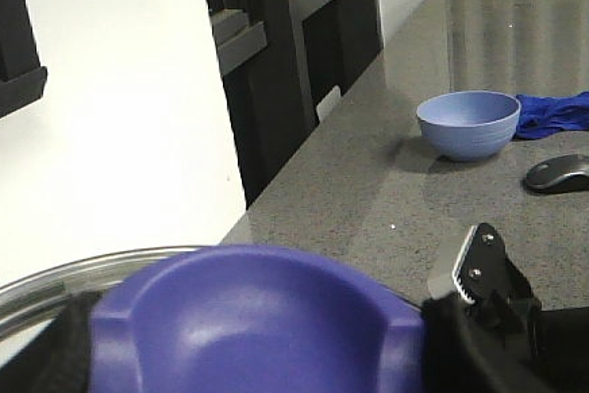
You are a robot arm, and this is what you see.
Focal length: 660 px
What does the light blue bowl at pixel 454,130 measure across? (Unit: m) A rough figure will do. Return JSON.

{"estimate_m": 0.13}

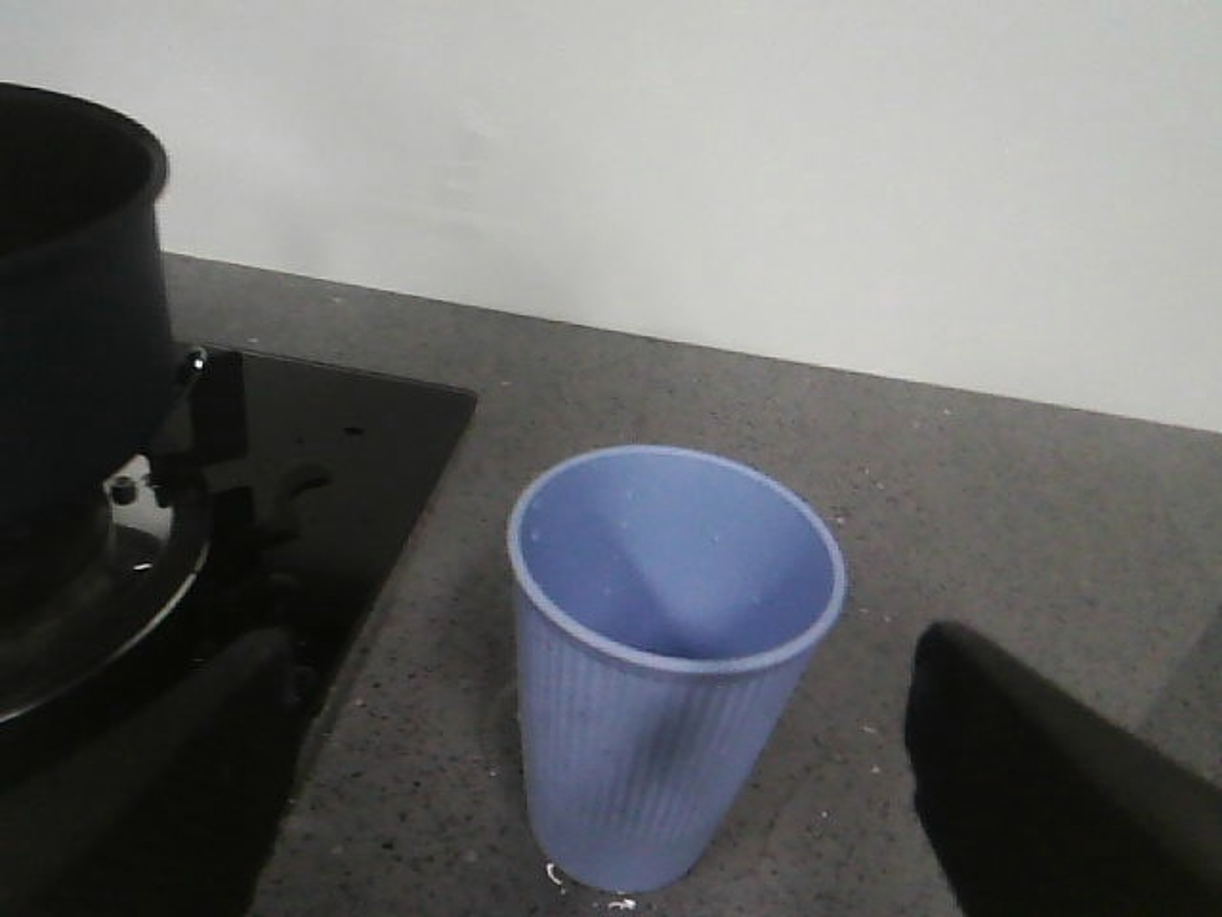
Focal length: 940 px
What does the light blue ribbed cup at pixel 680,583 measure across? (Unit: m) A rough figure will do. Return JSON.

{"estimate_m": 0.07}

